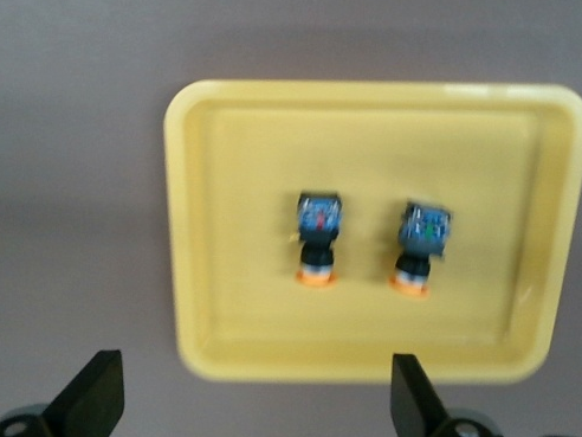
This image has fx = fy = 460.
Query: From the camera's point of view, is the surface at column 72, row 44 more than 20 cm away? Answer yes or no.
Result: Yes
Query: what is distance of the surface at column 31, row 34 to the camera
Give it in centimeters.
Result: Looks like 35.0 cm.
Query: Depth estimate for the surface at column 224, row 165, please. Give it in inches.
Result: The depth is 15.1 in.
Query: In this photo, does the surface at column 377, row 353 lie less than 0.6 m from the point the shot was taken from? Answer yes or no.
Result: Yes
